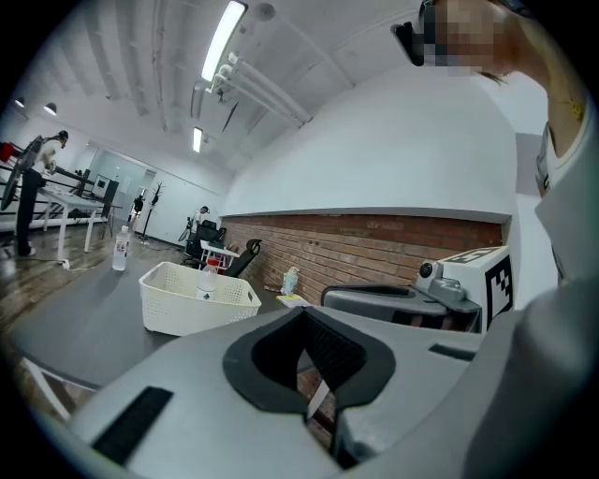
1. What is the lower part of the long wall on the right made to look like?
It looks like reddish-brown brick.
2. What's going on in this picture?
A wide-angle view past a grey and black gripper shows a table with a basket and bottles in a bright workspace, with people around.
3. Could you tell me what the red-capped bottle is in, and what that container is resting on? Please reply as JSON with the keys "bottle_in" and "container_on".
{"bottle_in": "cream plastic basket", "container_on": "grey table"}
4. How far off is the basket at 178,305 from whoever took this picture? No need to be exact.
1 foot
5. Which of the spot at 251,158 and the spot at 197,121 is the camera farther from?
the spot at 251,158
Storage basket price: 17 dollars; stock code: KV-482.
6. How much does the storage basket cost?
17 dollars
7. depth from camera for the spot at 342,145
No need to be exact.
3 feet
